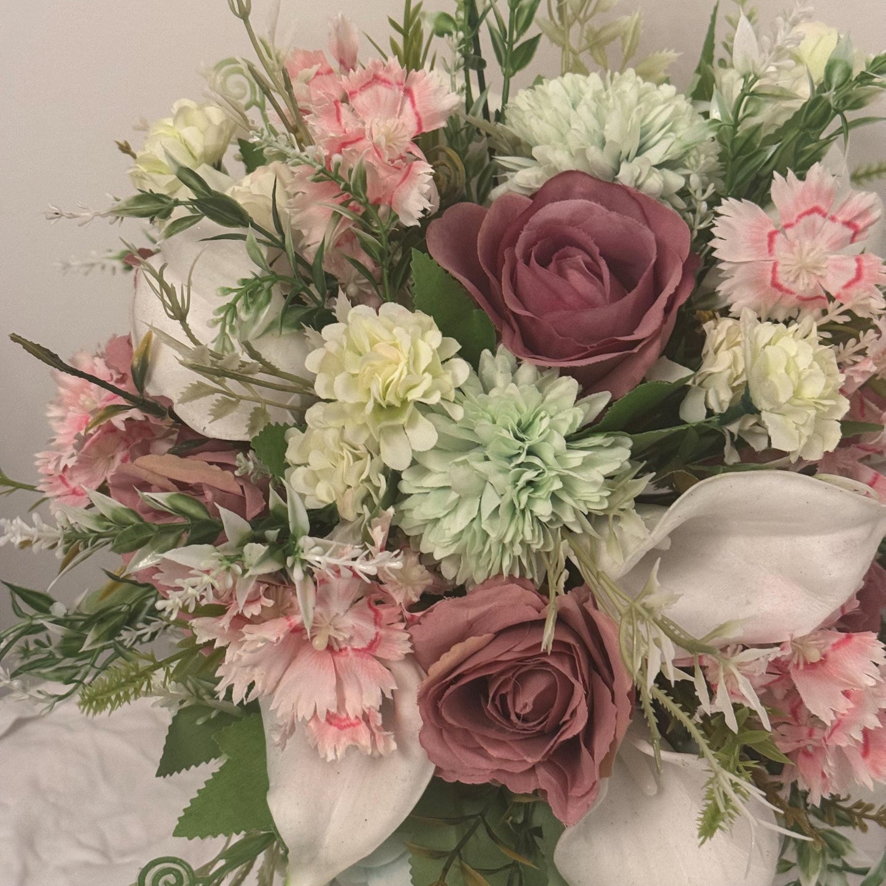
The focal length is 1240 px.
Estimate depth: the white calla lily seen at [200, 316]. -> Roughly 14.9 in
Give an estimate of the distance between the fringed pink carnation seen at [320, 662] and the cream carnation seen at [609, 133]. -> Roughly 6.8 in
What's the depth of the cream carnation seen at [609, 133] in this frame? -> Roughly 14.0 in
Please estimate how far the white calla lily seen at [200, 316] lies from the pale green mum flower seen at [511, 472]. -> Roughly 4.3 in
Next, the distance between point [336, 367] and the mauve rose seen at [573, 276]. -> Roughly 2.8 in
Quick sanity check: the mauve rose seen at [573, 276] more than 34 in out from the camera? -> No
